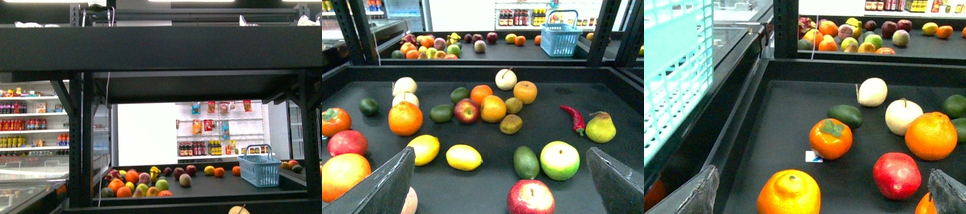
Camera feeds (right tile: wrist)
Question: The turquoise basket at column 648, row 79 sideways from the fingers: how far?
Answer: Should be 160 mm to the left.

Question: How far back from the lens is the turquoise basket at column 648, row 79?
Answer: 264 mm, roughly.

